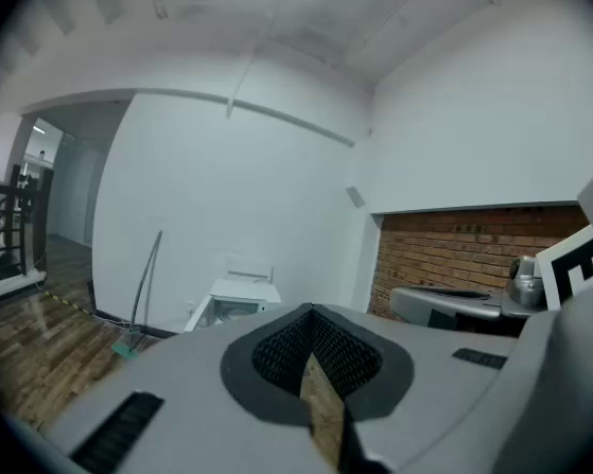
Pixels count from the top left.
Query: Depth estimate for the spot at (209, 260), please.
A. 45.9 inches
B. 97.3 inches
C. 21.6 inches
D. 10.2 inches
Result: A
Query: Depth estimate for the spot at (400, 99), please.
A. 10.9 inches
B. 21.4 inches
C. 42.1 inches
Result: C
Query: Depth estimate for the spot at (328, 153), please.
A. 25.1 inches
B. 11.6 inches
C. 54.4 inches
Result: C
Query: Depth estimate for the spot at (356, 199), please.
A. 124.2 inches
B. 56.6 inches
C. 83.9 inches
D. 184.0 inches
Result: B
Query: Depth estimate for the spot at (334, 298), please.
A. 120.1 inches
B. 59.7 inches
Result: B
